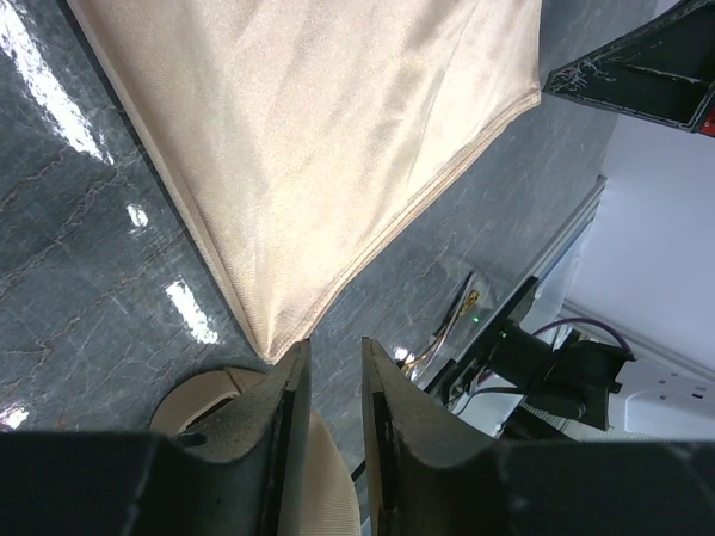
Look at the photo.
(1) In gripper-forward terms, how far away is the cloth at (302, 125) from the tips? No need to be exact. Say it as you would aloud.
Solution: eight centimetres
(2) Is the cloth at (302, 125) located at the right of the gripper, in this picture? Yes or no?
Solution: no
